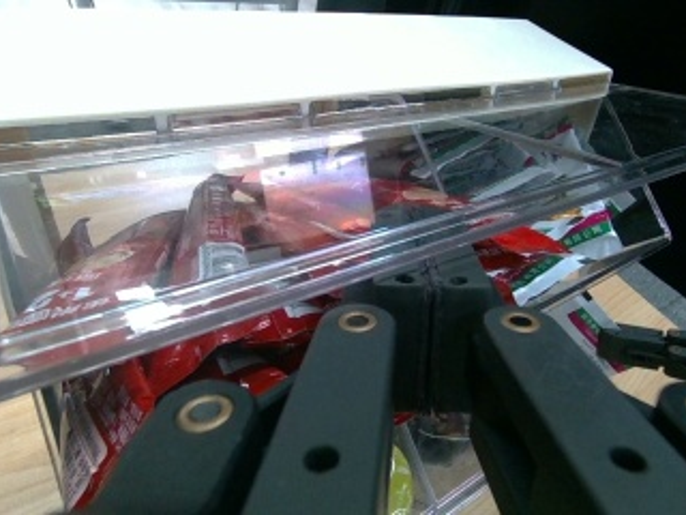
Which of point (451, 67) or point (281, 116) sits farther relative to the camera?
point (451, 67)

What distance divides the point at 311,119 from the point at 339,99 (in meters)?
0.012

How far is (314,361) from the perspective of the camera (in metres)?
0.067

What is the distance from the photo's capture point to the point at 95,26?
157mm

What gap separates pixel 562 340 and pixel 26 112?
13.1 centimetres

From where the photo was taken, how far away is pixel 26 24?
15.0 centimetres

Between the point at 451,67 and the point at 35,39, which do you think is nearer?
the point at 35,39

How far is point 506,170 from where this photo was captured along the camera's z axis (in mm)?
210

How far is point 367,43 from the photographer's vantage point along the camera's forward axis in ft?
0.634

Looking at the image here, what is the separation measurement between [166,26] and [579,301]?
29.7cm

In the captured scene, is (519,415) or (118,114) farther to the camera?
(118,114)

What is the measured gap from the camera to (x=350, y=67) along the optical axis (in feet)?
0.574

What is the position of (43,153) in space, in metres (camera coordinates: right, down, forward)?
(-0.078, -0.027, 0.128)

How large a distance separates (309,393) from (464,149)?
0.520ft

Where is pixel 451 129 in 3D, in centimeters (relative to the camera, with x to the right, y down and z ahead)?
(4.4, -5.2, 18.6)

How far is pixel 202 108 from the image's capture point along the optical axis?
139mm

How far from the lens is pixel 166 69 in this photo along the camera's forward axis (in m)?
0.148

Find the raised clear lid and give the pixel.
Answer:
[249,290]
